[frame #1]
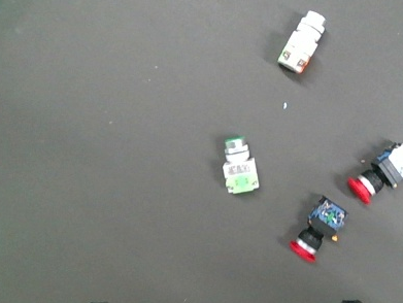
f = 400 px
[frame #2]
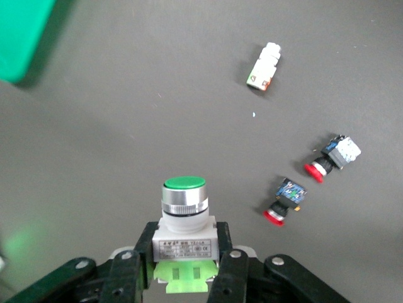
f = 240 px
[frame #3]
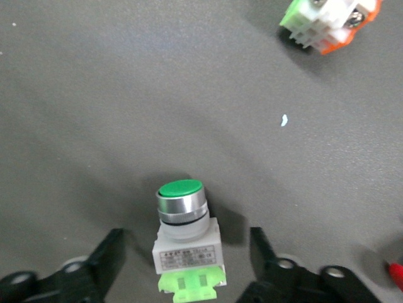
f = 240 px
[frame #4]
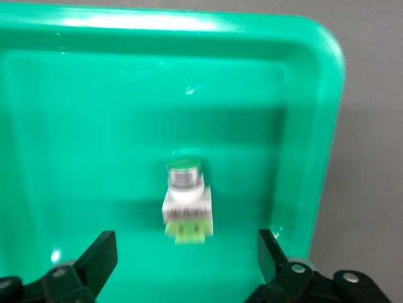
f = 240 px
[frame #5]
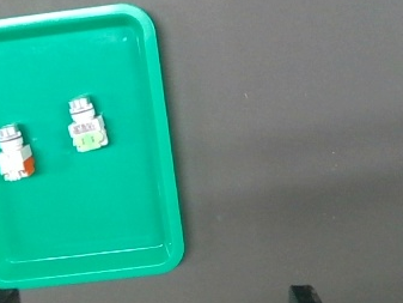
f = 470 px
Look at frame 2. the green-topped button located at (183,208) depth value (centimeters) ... 13.4
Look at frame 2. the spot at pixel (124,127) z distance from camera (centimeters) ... 42.0
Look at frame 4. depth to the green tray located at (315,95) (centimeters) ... 16.0
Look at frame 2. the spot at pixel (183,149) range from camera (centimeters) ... 41.9
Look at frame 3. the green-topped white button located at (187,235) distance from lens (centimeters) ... 12.8
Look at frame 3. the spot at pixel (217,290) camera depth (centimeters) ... 16.5
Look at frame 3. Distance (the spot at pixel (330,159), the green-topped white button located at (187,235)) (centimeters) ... 9.7
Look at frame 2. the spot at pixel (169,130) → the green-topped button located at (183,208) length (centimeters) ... 29.3
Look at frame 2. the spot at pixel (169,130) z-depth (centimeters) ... 41.4
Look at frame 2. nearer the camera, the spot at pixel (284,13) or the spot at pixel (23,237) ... spot at pixel (284,13)
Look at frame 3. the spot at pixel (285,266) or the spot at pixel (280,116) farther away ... spot at pixel (280,116)
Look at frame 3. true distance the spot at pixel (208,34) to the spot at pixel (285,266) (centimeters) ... 12.3
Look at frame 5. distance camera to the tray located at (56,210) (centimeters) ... 59.3
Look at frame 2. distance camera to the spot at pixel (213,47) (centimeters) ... 37.8
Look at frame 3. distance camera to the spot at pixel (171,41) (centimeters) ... 13.4
